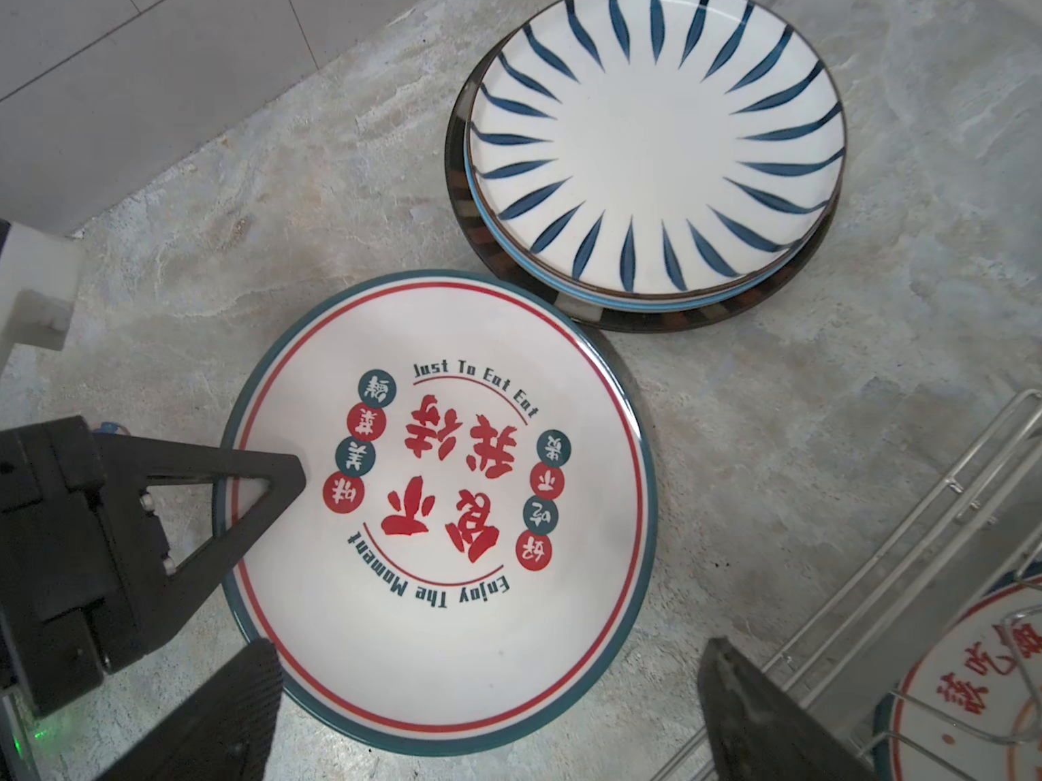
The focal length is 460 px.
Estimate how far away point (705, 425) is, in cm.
25.1
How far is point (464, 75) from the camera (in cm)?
33.5
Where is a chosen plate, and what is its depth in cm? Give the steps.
Pixel: (657, 141)
Edge pixels: (470, 117), (840, 172)
Size in the image = sqrt((840 - 470)^2 + (172 - 117)^2) = 374 px
Actual size: about 20.3 cm
Depth = focal length * actual size / size in the image = 460 * 20.3 / 374 = 25.0 cm
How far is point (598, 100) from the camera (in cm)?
27.6
